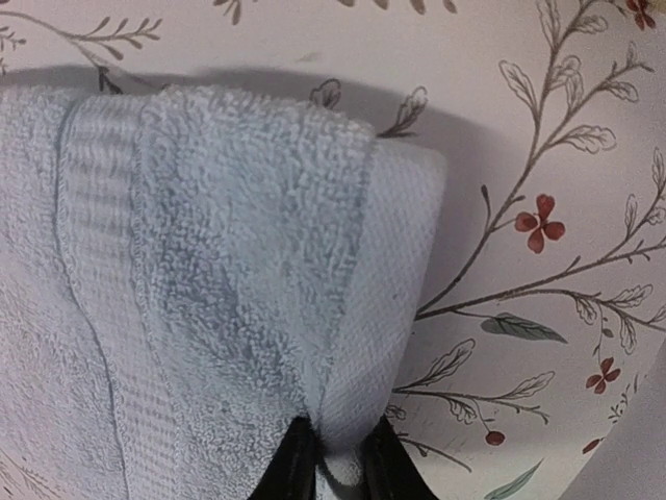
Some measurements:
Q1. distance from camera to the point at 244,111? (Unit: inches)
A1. Around 2.6 in.

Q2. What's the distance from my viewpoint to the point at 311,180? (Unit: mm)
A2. Estimated at 69 mm.

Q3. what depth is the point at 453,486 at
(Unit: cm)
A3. Roughly 10.1 cm from the viewpoint.

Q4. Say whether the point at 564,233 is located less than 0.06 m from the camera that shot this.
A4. no

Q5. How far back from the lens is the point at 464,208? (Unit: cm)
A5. The depth is 7.7 cm.

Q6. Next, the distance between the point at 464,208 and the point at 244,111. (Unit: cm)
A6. ~5.2 cm

